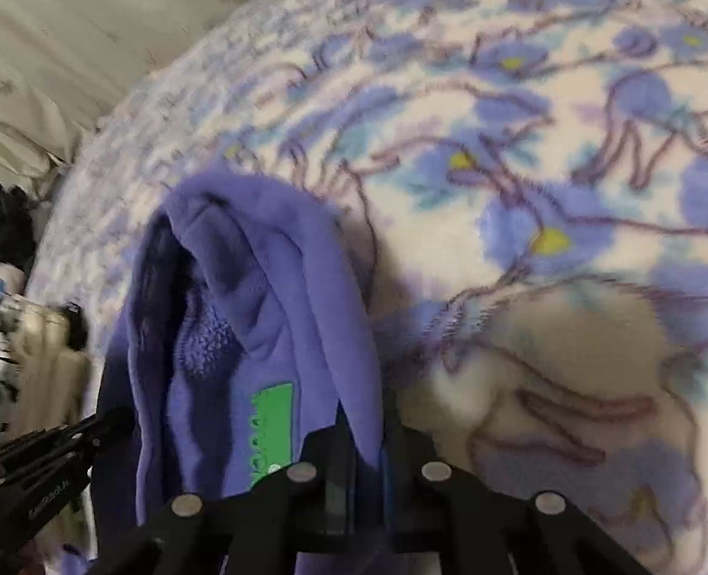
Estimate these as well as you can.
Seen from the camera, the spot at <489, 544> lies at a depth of 52 mm.
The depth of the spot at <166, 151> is 370 mm.
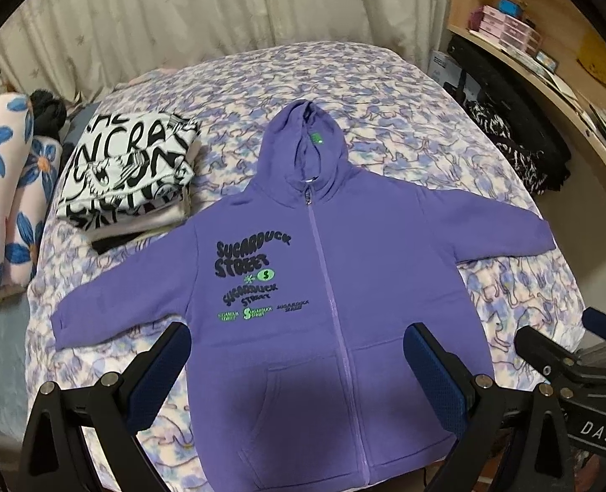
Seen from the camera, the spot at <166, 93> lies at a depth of 803 mm.
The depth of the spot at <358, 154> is 596 mm.
